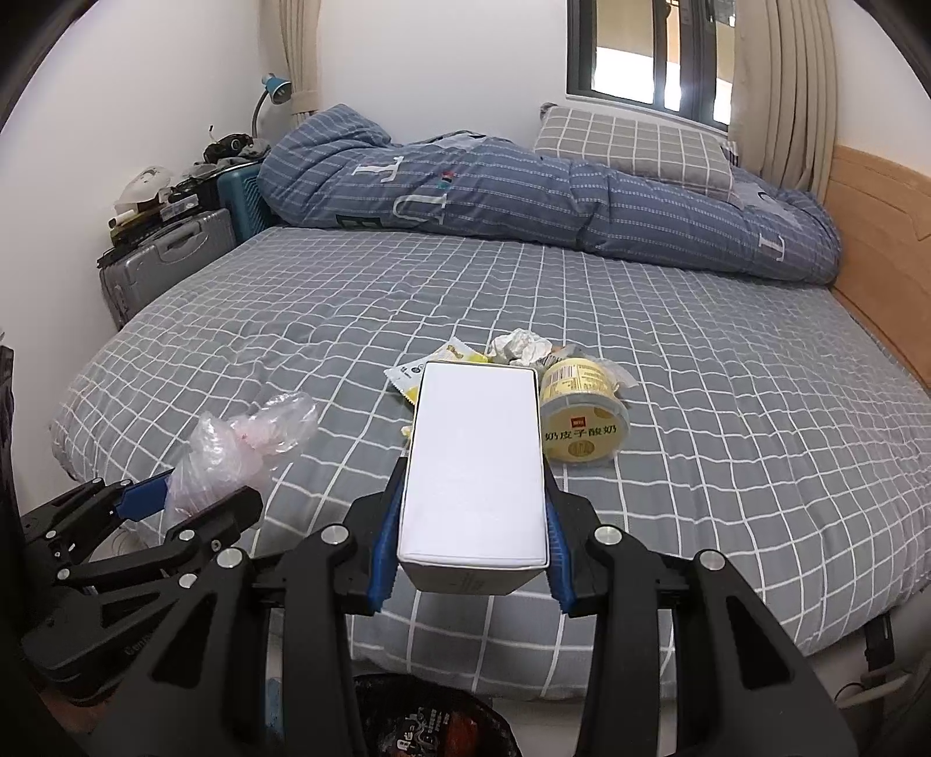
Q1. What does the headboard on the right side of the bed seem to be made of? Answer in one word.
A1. Wood

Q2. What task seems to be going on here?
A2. Grippers seem to be clearing items and trash off a bed.

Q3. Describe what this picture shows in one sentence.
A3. Two black grippers hold objects in front of a bed with a grey checkered sheet, a rolled-up blue quilt and a few scattered items on it.

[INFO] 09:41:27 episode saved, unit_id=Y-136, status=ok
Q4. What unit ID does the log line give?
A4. Y-136

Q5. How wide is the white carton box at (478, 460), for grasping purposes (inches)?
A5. 1.5 inches

